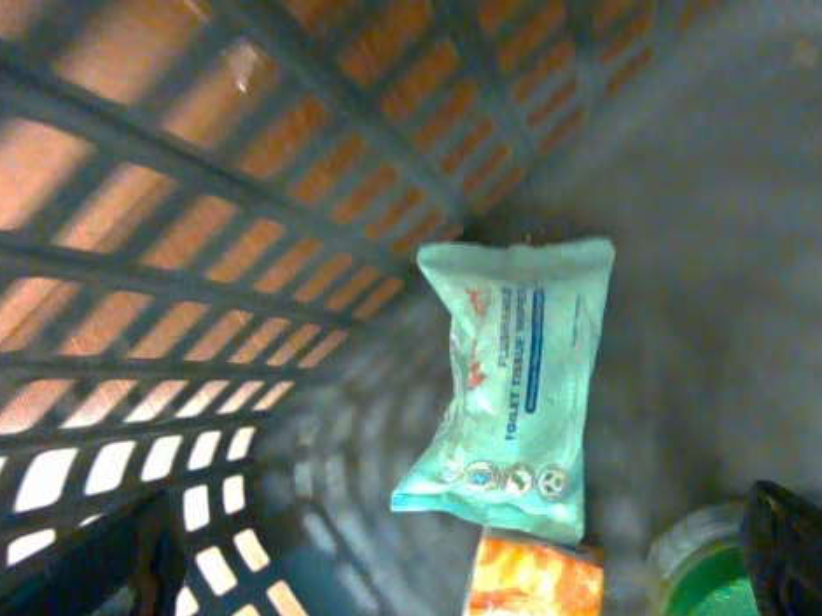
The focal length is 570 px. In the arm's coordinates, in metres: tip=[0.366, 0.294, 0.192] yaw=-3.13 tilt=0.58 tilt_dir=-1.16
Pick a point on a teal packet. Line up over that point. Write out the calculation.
Teal packet: at (495, 473)
Spot straight below the gripper: (547, 428)
Offset right in the picture ≈ -0.019 m
Offset up in the picture ≈ -0.018 m
Picture right, in the arm's axes = (cos(yaw), sin(yaw)) = (cos(-3.13), sin(-3.13)) = (-1.000, -0.012)
Picture up, in the arm's axes = (-sin(yaw), cos(yaw)) = (0.012, -1.000)
Move = offset right × picture right + offset up × picture up = -0.019 × (-1.000, -0.012) + (-0.018) × (0.012, -1.000) = (0.019, 0.018) m
Goal = tip + move = (0.366, 0.294) + (0.019, 0.018) = (0.385, 0.312) m
Distance to move = √(0.019² + 0.018²) = 0.026 m
Lined up before the move (within 0.02 m)? 0.026 ≥ 0.02, so no
